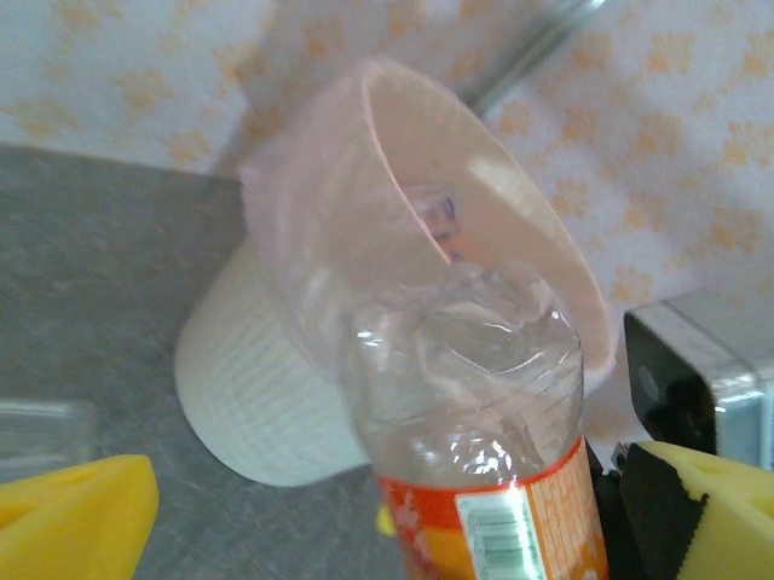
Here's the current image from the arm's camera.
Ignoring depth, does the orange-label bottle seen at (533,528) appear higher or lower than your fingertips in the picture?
lower

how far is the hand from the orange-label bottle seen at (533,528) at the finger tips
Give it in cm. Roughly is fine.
4

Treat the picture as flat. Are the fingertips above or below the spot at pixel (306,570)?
above

